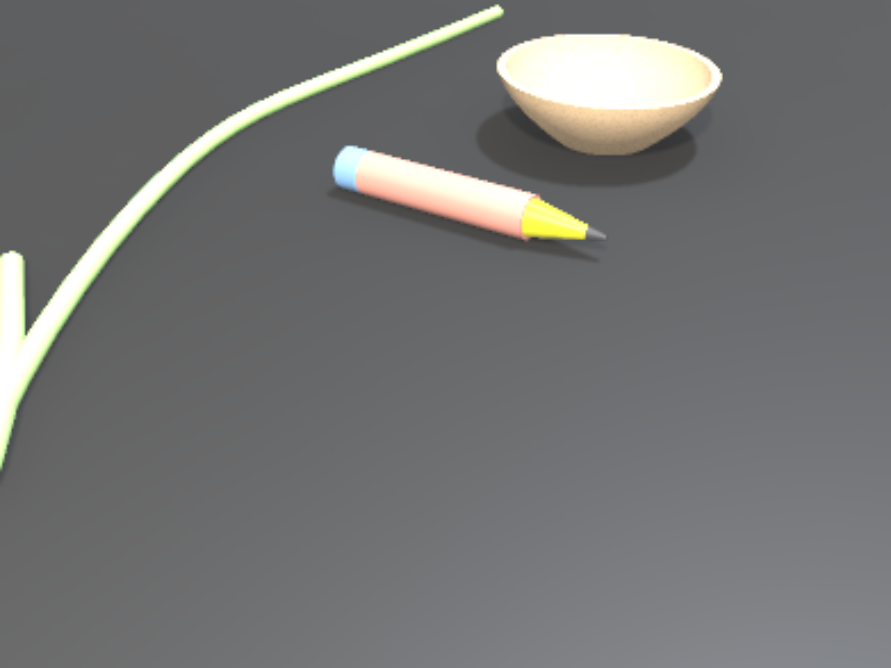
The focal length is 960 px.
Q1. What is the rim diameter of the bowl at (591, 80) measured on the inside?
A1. 8 centimetres.

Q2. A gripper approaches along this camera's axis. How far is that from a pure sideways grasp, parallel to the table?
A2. 35°.

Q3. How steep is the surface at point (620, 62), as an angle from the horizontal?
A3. 54°.

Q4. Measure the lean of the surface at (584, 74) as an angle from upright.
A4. 41°.

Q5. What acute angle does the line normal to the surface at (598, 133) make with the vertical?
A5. 49°.

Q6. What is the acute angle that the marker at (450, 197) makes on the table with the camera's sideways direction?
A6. 32°.

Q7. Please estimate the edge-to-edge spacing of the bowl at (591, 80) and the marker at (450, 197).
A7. 4 centimetres.

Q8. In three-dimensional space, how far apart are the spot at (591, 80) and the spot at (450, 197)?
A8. 12 centimetres.

